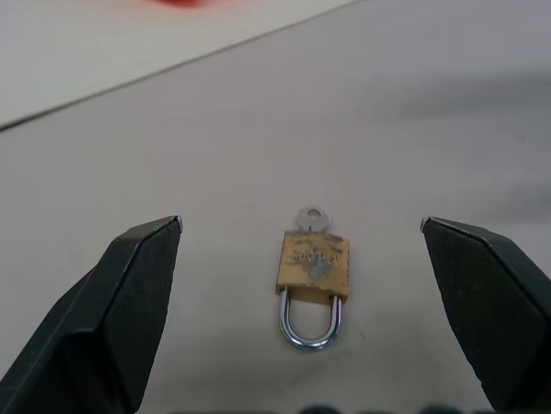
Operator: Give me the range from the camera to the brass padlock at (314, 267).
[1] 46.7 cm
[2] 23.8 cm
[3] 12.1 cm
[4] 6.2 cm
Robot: [3] 12.1 cm
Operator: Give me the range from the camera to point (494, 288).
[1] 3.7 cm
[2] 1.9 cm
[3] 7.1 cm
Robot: [3] 7.1 cm
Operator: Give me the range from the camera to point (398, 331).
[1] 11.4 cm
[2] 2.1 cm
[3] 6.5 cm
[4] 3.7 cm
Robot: [1] 11.4 cm
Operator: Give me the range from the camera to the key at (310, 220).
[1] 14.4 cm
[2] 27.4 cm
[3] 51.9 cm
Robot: [1] 14.4 cm
